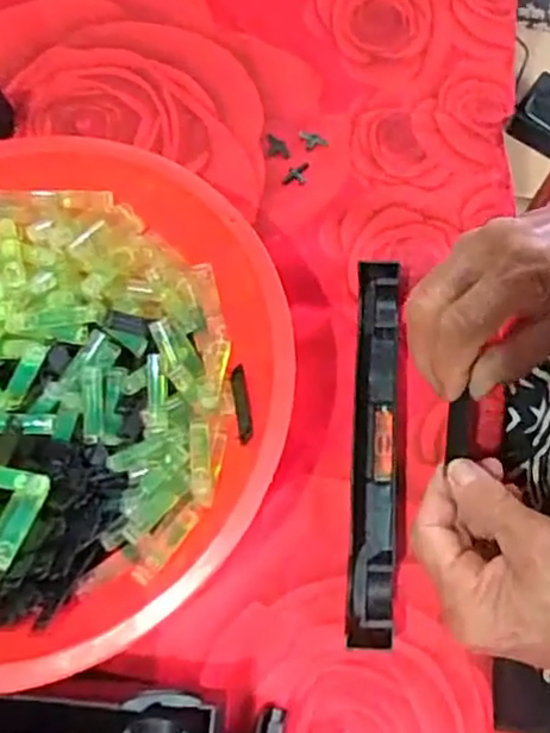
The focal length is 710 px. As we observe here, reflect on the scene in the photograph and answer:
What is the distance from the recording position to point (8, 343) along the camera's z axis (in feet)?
1.300

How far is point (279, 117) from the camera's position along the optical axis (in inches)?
18.03

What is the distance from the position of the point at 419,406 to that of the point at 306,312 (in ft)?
0.283

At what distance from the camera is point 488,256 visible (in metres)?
0.295

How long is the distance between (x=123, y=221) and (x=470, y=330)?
210mm

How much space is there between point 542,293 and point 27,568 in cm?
26.8

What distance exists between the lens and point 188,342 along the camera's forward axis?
0.401m

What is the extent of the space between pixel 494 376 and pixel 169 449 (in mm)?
169

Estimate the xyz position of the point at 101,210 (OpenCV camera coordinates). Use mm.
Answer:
(-93, -88, 400)

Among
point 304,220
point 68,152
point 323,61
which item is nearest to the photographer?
point 68,152

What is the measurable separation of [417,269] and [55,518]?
235mm

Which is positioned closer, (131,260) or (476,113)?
(131,260)

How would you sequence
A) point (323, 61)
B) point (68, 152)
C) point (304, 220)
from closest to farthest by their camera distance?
1. point (68, 152)
2. point (304, 220)
3. point (323, 61)

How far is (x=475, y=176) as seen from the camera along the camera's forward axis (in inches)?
17.03

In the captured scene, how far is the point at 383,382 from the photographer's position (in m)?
0.402

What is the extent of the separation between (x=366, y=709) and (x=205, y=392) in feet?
0.578

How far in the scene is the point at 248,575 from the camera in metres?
0.393

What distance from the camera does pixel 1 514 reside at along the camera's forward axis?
1.232ft

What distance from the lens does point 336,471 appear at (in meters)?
0.400

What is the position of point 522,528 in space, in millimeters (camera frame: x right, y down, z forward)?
(104, 67, 296)

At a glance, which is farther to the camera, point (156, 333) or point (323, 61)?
point (323, 61)

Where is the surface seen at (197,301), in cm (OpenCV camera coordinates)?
(-4.1, -3.7, 39.8)

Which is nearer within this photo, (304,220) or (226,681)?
(226,681)
